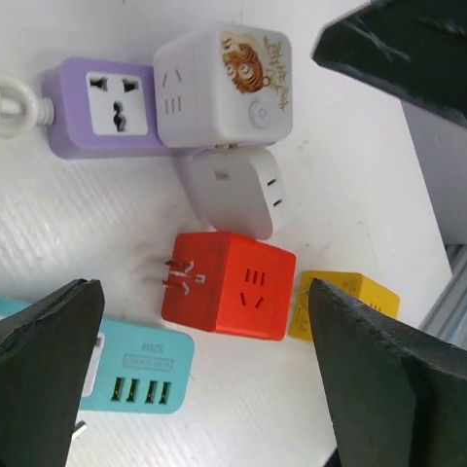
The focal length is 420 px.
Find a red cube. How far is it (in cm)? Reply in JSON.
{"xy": [231, 284], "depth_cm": 24.2}
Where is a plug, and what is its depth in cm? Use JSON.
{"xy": [227, 87], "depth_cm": 20.3}
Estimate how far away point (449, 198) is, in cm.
56.4
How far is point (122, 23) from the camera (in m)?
0.272
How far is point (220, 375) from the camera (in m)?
0.320
